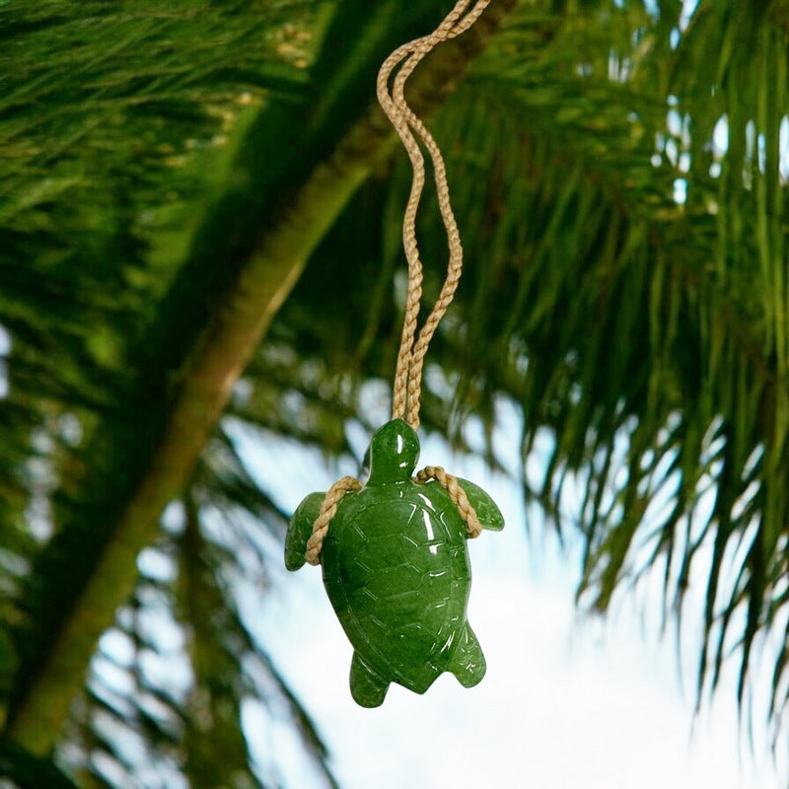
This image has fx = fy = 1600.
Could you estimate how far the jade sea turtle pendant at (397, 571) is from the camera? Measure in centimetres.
24.5 cm

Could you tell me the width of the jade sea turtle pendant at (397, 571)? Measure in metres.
0.034 m

